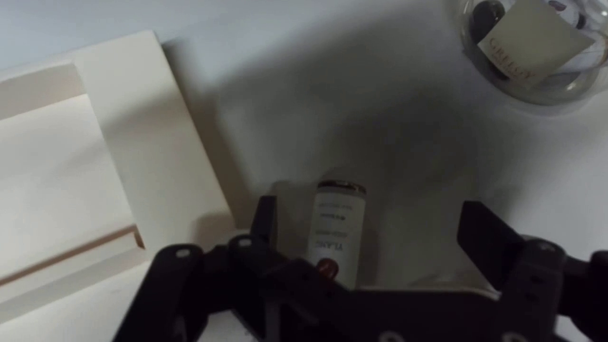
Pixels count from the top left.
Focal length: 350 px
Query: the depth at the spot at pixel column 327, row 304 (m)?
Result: Maybe 0.082 m.
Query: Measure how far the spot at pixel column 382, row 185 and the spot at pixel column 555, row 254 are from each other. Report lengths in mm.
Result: Close to 85 mm.
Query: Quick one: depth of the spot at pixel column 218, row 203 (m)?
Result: 0.142 m, roughly.
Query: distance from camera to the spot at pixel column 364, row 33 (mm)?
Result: It's about 208 mm away.
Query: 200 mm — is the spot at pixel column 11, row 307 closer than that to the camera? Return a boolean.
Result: true
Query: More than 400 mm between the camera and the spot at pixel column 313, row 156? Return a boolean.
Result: false
